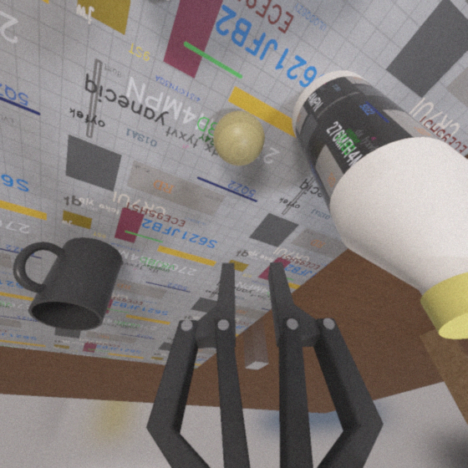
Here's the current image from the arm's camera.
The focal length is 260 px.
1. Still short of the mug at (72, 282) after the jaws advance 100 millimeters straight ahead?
nope
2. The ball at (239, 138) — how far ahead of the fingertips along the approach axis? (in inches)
about 4.2 inches
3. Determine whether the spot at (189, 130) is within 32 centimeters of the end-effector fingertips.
yep
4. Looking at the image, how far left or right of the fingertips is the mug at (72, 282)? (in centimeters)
left by 18.4 centimeters
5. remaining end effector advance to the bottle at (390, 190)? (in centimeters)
about 1.0 centimeters
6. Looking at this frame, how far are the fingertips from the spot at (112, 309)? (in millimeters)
about 408 millimeters
